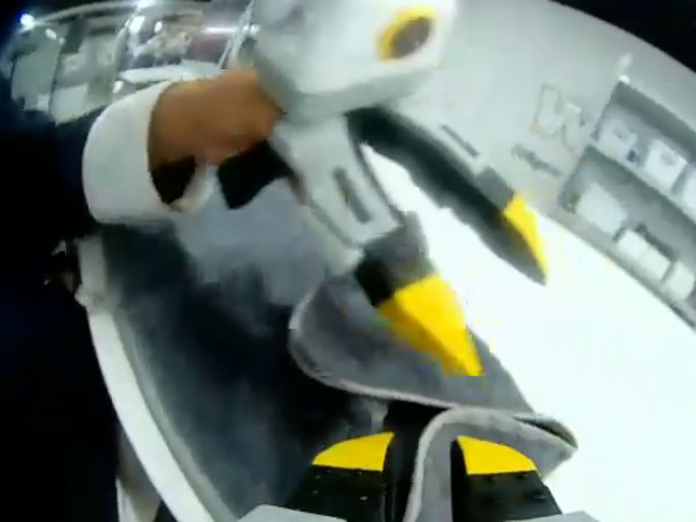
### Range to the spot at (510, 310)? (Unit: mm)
I'd estimate 311 millimeters.

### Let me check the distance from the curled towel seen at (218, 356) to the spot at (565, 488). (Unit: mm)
approx 244 millimeters

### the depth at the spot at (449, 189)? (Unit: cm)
Roughly 15.4 centimeters from the viewpoint.

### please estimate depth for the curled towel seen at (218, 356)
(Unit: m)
0.173 meters.

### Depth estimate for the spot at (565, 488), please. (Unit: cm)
About 12.9 centimeters.

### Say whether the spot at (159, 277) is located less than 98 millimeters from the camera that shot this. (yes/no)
no

